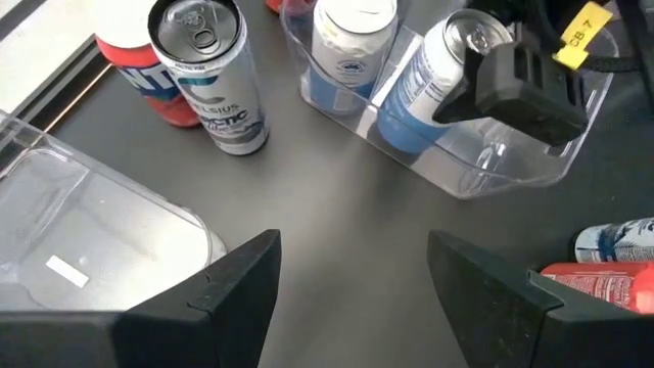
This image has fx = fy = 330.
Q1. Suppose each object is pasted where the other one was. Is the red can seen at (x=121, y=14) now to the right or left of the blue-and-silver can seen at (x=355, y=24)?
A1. right

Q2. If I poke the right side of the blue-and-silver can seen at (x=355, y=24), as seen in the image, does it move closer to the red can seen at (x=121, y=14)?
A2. yes

